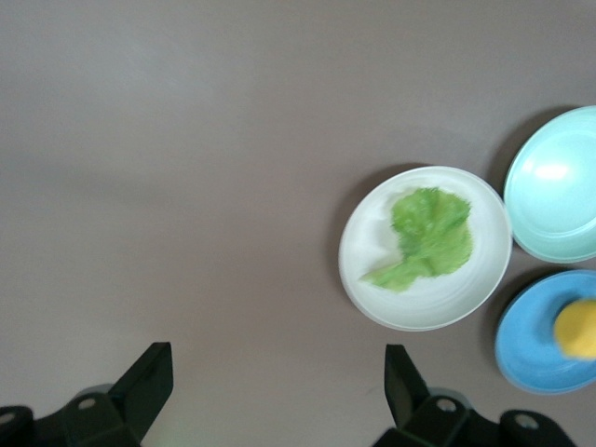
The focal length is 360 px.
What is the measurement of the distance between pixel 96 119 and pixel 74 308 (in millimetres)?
260

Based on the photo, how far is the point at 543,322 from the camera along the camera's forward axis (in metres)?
0.53

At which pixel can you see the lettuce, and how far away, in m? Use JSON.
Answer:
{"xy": [423, 234], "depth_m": 0.472}

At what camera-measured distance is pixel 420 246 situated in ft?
1.57

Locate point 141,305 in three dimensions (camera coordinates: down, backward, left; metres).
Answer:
(0.109, -0.499, 0.222)

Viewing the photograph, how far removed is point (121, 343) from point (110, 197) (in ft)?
0.70

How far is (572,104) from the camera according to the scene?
0.45 metres

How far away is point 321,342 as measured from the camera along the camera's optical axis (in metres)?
0.53

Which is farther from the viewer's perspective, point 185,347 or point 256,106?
point 185,347

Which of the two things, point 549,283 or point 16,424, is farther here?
point 549,283

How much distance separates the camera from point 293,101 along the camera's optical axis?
0.43 meters

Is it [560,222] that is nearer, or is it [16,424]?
[16,424]

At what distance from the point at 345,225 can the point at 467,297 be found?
20.0cm

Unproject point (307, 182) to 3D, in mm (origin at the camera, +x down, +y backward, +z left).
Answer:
(-58, -463, -9)

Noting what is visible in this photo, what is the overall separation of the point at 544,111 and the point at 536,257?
19.0 cm

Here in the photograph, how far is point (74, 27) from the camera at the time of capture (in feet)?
1.32

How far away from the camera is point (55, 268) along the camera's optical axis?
47.9 cm

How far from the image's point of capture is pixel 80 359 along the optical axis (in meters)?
0.52

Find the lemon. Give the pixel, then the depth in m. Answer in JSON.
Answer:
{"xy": [576, 329], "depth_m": 0.482}
